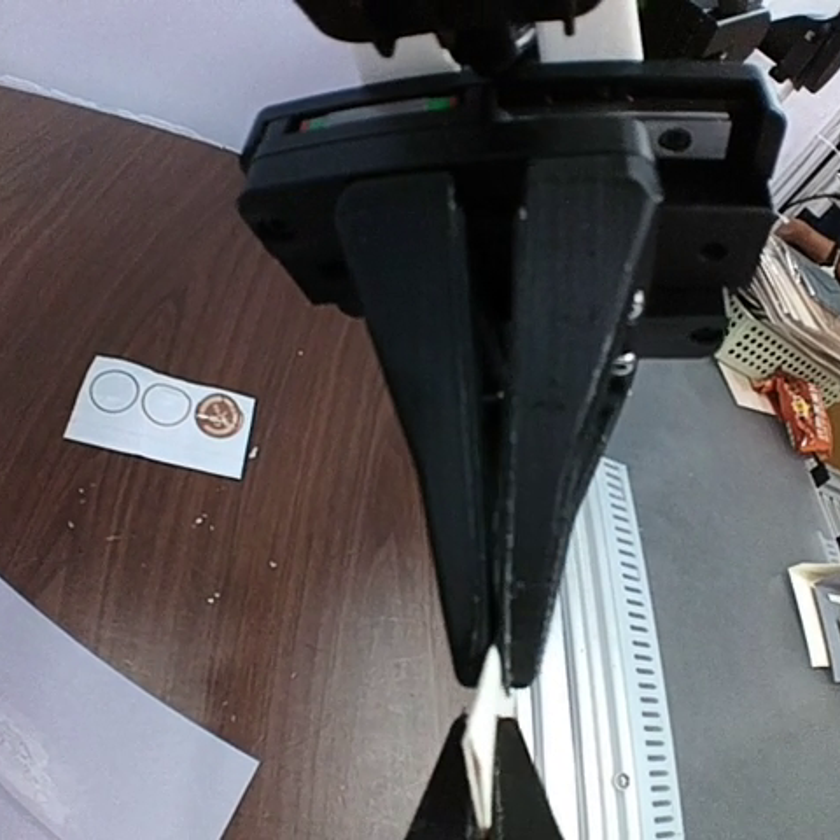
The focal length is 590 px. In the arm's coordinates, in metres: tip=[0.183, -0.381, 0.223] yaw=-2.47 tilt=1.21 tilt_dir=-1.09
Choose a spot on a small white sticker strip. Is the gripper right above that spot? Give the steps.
Small white sticker strip: at (142, 412)
Going straight down, the gripper lands at: (286, 815)
Gap right in the image ≈ -0.136 m
Gap up in the image ≈ 0.207 m
Image right, in the arm's axes = (cos(yaw), sin(yaw)) = (cos(-2.47), sin(-2.47)) = (-0.783, -0.622)
Image up, in the arm's axes = (-sin(yaw), cos(yaw)) = (0.622, -0.783)
Move = gap right × image right + gap up × image up = -0.136 × (-0.783, -0.622) + 0.207 × (0.622, -0.783) = (0.235, -0.077) m
Goal = tip + move = (0.183, -0.381) + (0.235, -0.077) = (0.418, -0.458) m
Length of the move = √(0.235² + (-0.077)²) = 0.247 m
Lined up (within 0.02 m)? 0.247 ≥ 0.02, so no
